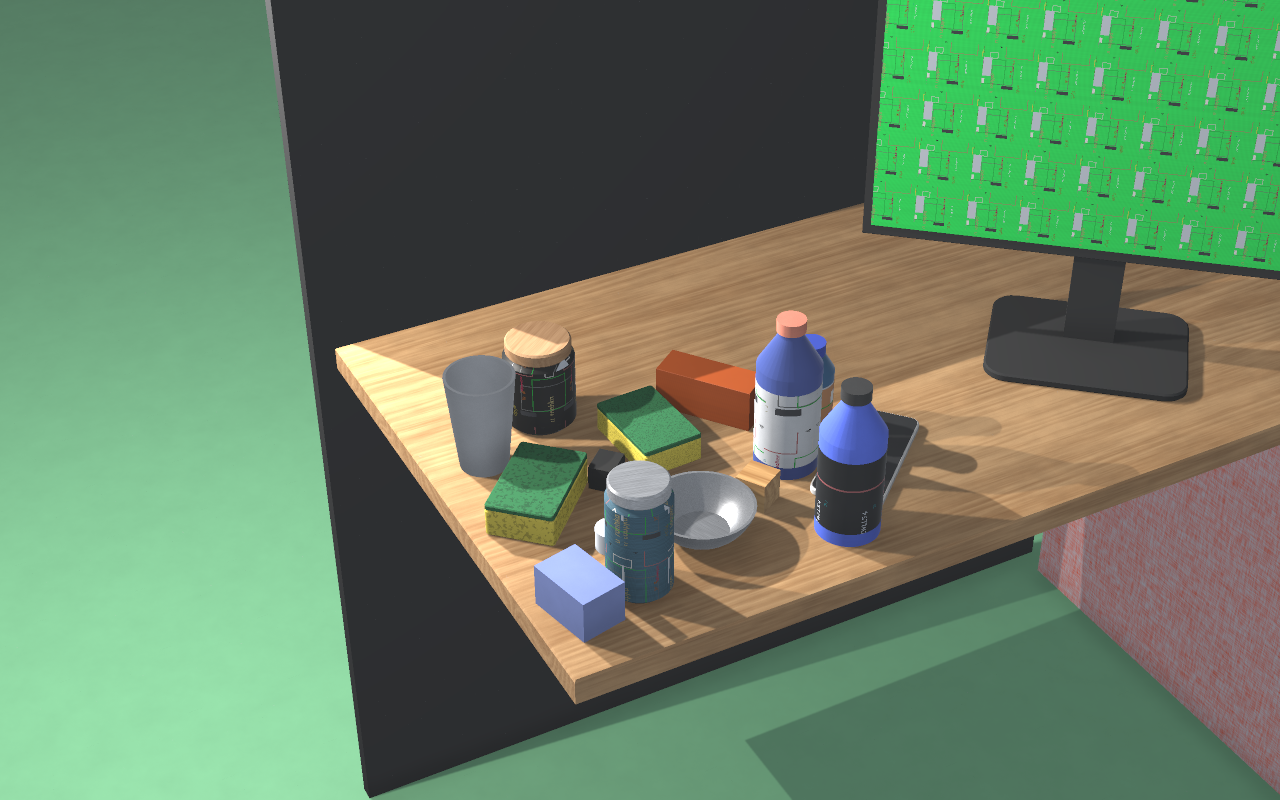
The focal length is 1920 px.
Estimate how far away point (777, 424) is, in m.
1.919
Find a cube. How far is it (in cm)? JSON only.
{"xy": [761, 483], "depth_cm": 189.8}
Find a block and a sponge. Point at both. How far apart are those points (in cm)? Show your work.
Block: pixel (579, 593), depth: about 174.4 cm
Sponge: pixel (536, 493), depth: about 188.0 cm
Offset across the image: about 9.6 cm
Depth offset = 188.0 - 174.4 = 13.6 cm
Straight-line distance = sqrt(offset across the image^2 + depth offset^2) = sqrt(9.6^2 + 13.6^2) = 16.6 cm
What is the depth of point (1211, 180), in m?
1.995
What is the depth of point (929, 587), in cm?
298.4
